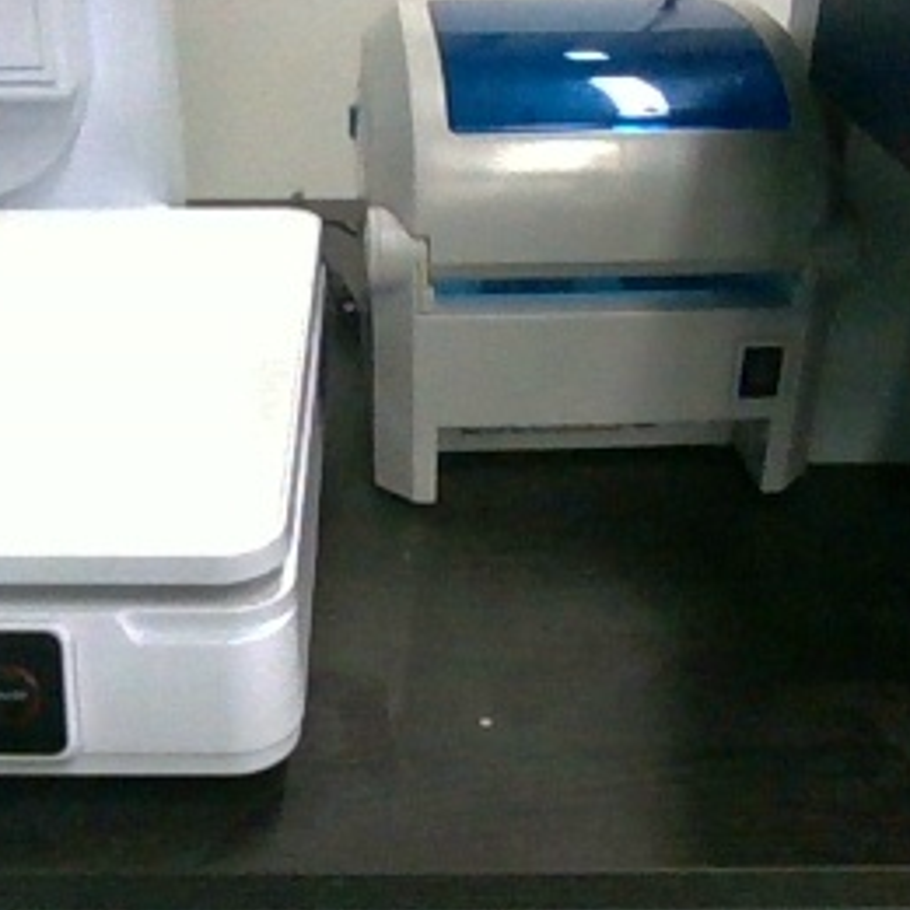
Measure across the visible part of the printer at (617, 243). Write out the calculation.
True size ~ 17.2 cm
Edge pixels: (366, 253), (842, 235)
Apparent size = sqrt((842 - 366)**2 + (253 - 235)**2) = 476 px
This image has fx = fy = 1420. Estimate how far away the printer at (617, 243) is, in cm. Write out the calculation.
Distance = focal length * true size / apparent size = 1420 * 17.2 / 476 = 51.3 cm
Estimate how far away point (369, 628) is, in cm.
49.7
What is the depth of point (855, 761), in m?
0.437
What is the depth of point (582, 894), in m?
0.401
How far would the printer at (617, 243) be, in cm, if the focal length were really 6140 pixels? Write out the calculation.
Distance = focal length * true size / apparent size = 6140 * 17.2 / 476 = 221.9 cm
